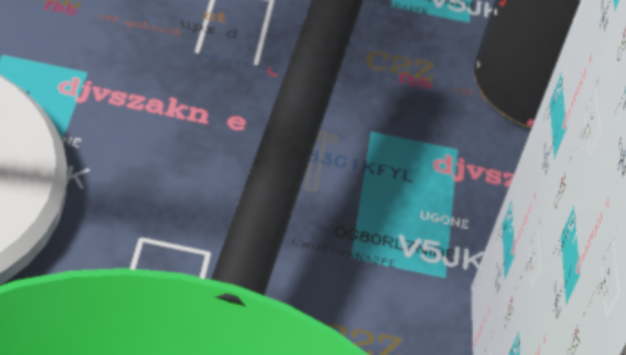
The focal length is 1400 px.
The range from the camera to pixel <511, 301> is 0.529 m.
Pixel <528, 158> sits 0.541 m from the camera.
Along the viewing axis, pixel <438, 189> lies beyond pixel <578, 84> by 0.164 m.
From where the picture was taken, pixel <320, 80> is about 0.592 m away.
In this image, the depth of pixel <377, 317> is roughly 0.589 m.
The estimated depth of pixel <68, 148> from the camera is 0.629 m.
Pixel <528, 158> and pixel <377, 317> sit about 0.098 m from each other.
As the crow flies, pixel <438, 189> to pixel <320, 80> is 0.091 m.
